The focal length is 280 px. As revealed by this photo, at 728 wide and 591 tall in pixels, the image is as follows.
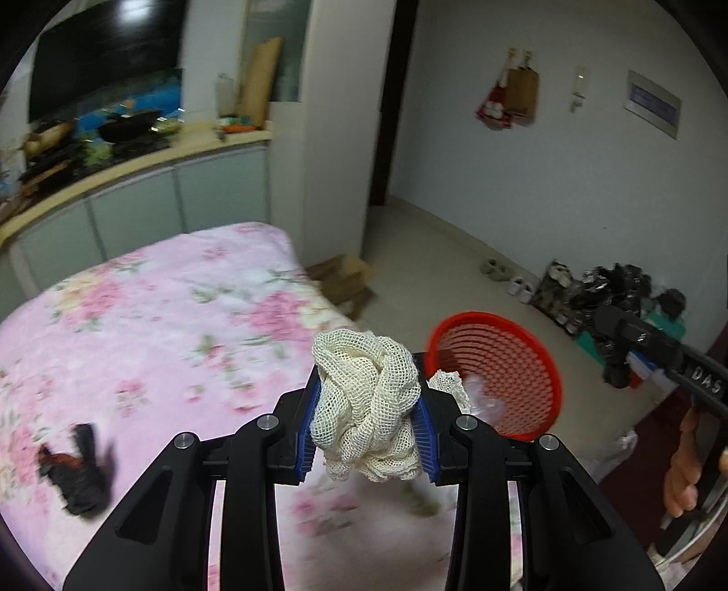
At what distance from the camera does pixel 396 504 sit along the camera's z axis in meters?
0.180

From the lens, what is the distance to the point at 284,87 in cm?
76.3

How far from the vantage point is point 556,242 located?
1.498m

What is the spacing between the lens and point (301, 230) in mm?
1011

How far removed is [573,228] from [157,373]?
6.537ft

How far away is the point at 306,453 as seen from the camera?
0.232 feet

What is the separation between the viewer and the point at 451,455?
0.067 m

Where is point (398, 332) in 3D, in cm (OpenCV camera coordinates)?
(16.0, 13.8, 128.5)

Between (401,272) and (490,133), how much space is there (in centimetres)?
117.0

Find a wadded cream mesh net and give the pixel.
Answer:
(366,405)

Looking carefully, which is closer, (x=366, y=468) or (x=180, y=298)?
(x=366, y=468)

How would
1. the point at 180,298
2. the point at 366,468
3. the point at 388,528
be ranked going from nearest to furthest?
1. the point at 366,468
2. the point at 388,528
3. the point at 180,298

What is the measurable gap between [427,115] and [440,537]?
2.377 meters

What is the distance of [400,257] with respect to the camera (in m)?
1.777

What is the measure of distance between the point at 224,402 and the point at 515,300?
5.730ft

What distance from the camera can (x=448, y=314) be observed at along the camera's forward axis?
1422 mm

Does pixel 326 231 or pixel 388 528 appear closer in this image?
pixel 388 528

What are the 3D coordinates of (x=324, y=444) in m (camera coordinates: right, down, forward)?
(-0.013, 0.046, 0.082)

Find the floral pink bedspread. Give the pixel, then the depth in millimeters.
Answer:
(150, 318), 281 millimeters

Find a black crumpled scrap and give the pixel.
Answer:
(80, 478)
